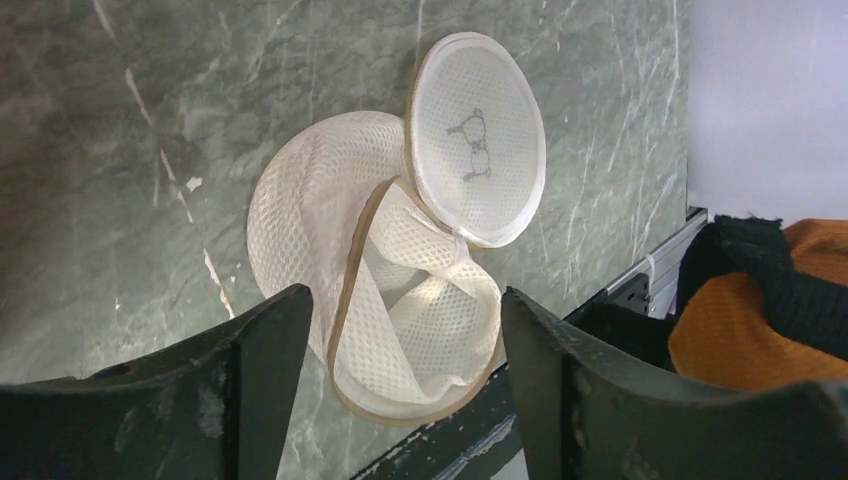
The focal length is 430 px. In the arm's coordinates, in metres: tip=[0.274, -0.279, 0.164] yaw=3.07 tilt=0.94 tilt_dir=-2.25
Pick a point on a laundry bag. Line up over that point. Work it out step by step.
Laundry bag: pixel (348, 237)
Where the gripper would land: (343, 268)
Gap right in the image ≈ 0.004 m
Gap up in the image ≈ 0.013 m
Image right, in the arm's axes = (cos(yaw), sin(yaw)) = (cos(3.07), sin(3.07)) = (-0.997, 0.072)
Image up, in the arm's axes = (-sin(yaw), cos(yaw)) = (-0.072, -0.997)
Move = gap right × image right + gap up × image up = 0.004 × (-0.997, 0.072) + 0.013 × (-0.072, -0.997) = (-0.005, -0.013) m
New position = tip + move = (0.274, -0.279) + (-0.005, -0.013) = (0.269, -0.292) m
Distance to move = √((-0.005)² + (-0.013)²) = 0.014 m
Lined up already (within 0.02 m)? 0.014 < 0.02, so yes
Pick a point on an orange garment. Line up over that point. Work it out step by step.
Orange garment: pixel (728, 350)
Where the gripper would land: (343, 268)
Gap right in the image ≈ 0.065 m
Gap up in the image ≈ -0.010 m
Image right, in the arm's axes = (cos(yaw), sin(yaw)) = (cos(3.07), sin(3.07)) = (-0.997, 0.072)
Image up, in the arm's axes = (-sin(yaw), cos(yaw)) = (-0.072, -0.997)
Move = gap right × image right + gap up × image up = 0.065 × (-0.997, 0.072) + (-0.010) × (-0.072, -0.997) = (-0.064, 0.015) m
New position = tip + move = (0.274, -0.279) + (-0.064, 0.015) = (0.210, -0.264) m
Distance to move = √((-0.064)² + 0.015²) = 0.066 m
Lined up already (within 0.02 m)? 0.066 ≥ 0.02, so no
